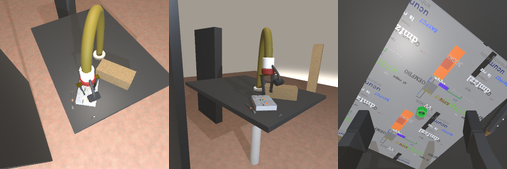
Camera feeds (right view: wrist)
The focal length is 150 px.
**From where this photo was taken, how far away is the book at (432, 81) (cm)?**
14.3 centimeters.

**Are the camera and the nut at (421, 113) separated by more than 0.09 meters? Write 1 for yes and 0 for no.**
1

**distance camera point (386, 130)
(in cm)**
17.9 centimeters.

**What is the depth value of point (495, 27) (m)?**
0.142 meters.

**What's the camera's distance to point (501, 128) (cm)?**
20.2 centimeters.

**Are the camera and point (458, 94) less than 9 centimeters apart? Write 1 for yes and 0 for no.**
0

